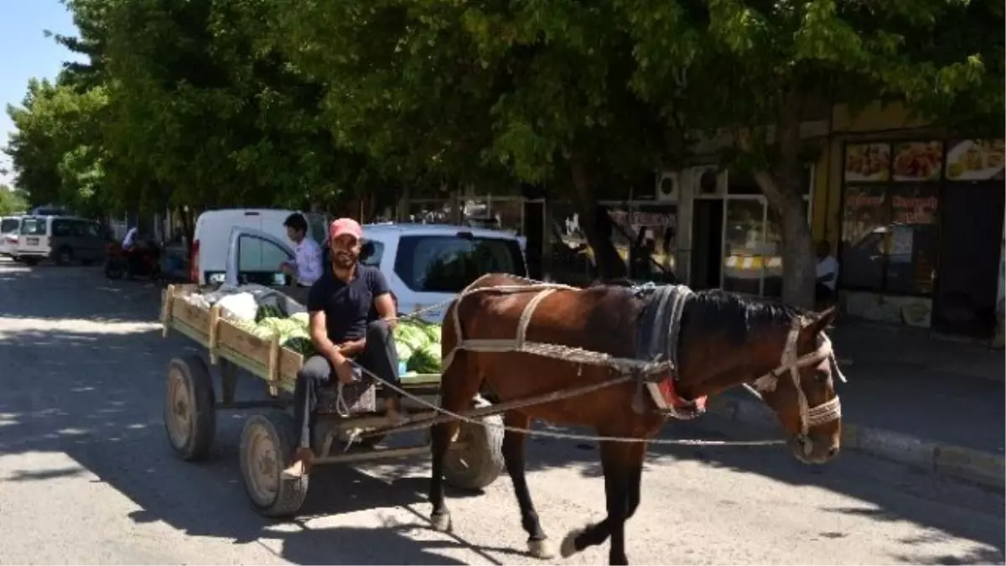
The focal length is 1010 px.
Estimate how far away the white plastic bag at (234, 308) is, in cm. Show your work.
Edges: (215, 304), (257, 304)
Physical size ≈ 32.8 cm
Size in the image = 257 − 215 = 42 px
Depth = focal length × physical size ÷ size in the image = 1010 × 32.8 ÷ 42 = 788.8 cm
